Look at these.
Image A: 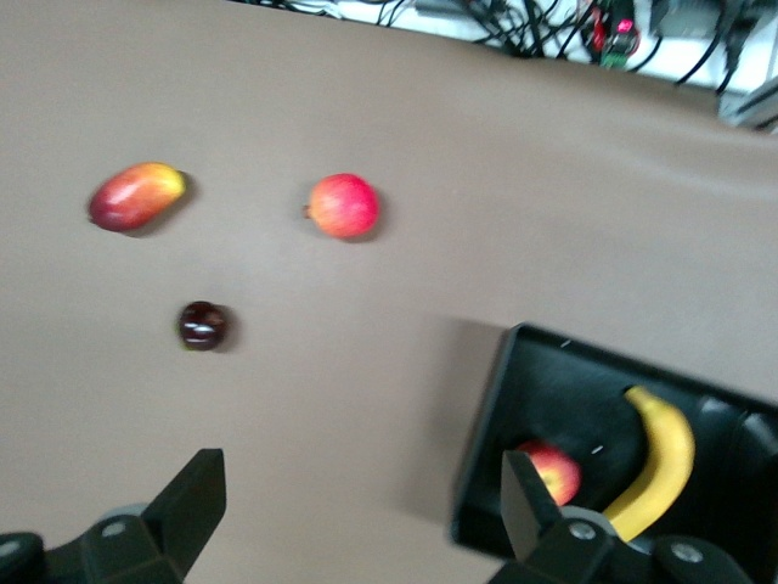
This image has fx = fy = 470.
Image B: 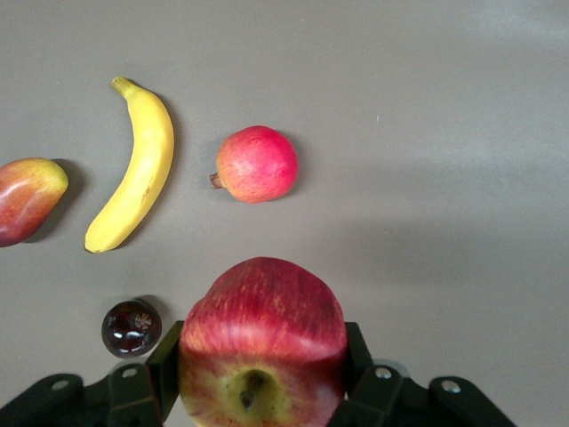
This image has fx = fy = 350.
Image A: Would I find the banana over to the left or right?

Right

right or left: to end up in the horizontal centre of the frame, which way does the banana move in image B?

Right

